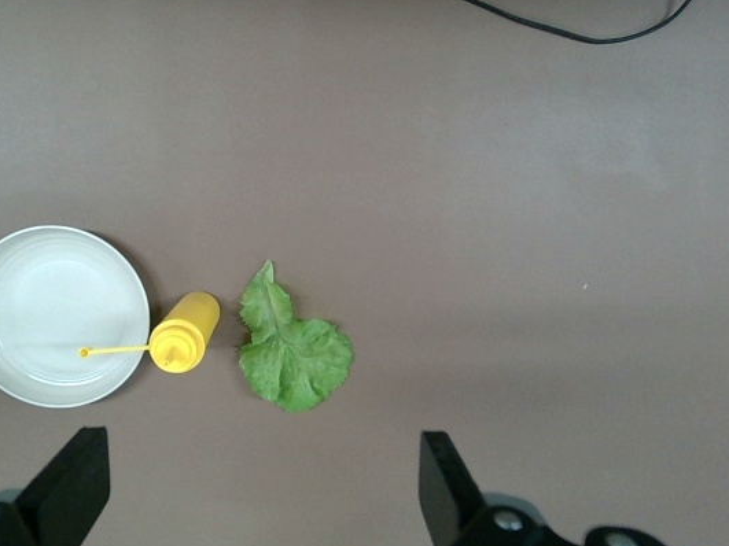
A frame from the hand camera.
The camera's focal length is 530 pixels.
can u tell if the yellow squeeze bottle at pixel (180, 338) is left or right of gripper
Answer:
Left
distance left right from fingers to the leaf at pixel (295, 361) in inches?
Answer:
0.2 inches to the right
What distance is the yellow squeeze bottle at pixel (180, 338) from the camera at in inches?
Answer:
17.5 inches
Question for the scene: gripper goes 30 inches ahead in its facing direction — is the leaf at pixel (295, 361) still beyond it?
Answer:
Nope
